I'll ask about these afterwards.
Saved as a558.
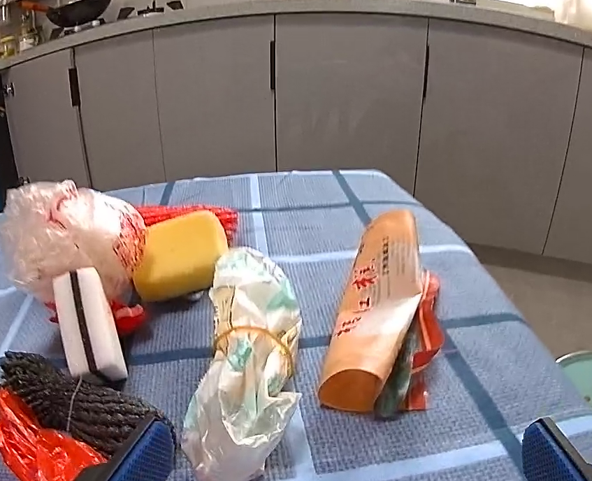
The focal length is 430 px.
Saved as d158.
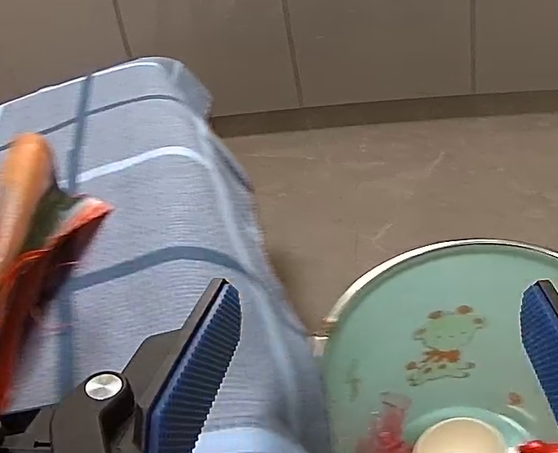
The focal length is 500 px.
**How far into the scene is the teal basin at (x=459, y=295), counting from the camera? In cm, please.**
36

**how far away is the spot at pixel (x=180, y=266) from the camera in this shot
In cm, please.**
23

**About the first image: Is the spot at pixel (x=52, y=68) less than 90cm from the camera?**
no

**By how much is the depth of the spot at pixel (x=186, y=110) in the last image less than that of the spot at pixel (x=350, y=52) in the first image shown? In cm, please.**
72

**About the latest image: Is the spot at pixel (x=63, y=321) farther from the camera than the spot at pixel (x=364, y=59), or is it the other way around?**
spot at pixel (x=364, y=59)

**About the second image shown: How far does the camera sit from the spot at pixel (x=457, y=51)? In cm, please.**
106

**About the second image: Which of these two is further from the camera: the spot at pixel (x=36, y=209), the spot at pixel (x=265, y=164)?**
spot at pixel (x=265, y=164)

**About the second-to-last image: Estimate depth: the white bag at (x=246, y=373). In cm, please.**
18

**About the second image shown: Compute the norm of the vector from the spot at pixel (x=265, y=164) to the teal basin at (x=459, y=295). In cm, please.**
89

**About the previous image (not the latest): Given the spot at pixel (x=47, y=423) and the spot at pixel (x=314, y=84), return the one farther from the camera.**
spot at pixel (x=314, y=84)

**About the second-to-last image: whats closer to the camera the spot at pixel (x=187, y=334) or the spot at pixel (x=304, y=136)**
spot at pixel (x=187, y=334)

